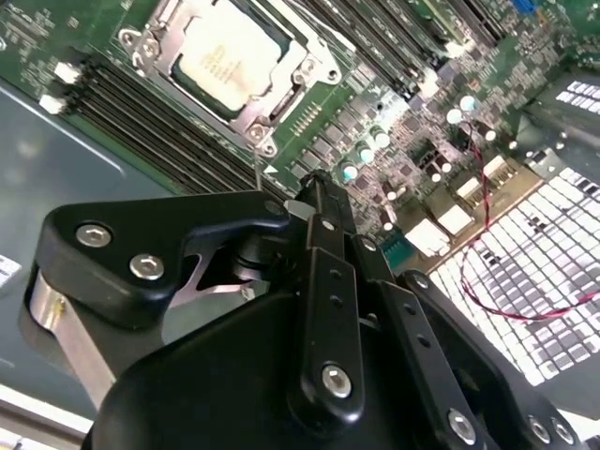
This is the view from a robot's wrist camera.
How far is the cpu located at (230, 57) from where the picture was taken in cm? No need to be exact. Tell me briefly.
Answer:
Somewhere near 19 cm.
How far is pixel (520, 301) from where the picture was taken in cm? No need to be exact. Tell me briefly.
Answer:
Somewhere near 17 cm.
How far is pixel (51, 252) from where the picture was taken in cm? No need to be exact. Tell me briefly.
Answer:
Somewhere near 7 cm.
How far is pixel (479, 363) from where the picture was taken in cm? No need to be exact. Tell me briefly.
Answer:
Somewhere near 10 cm.
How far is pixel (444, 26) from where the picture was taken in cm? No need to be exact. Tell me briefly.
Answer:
Somewhere near 19 cm.
